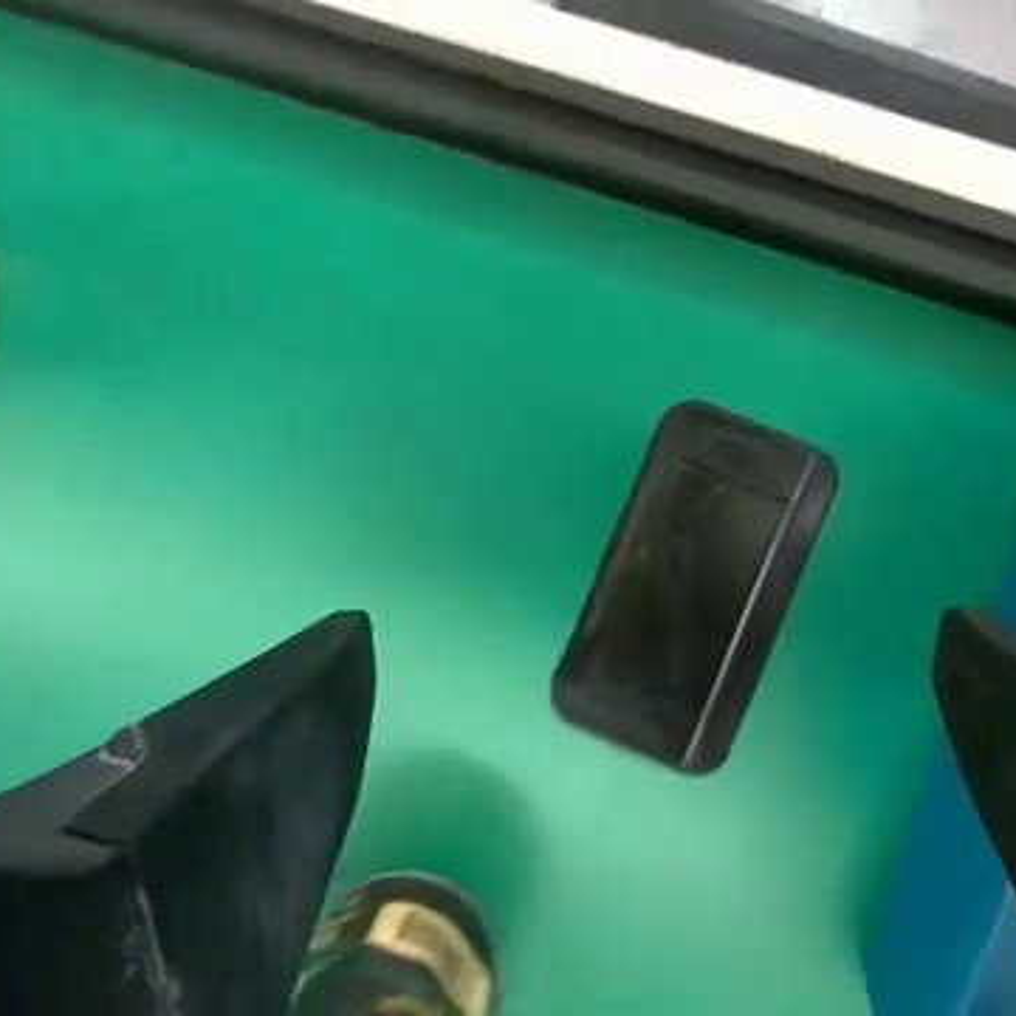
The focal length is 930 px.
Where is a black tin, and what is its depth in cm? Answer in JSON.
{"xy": [698, 588], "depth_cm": 14.9}
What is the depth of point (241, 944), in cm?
7.3
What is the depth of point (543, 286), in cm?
23.3
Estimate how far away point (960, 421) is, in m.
0.228
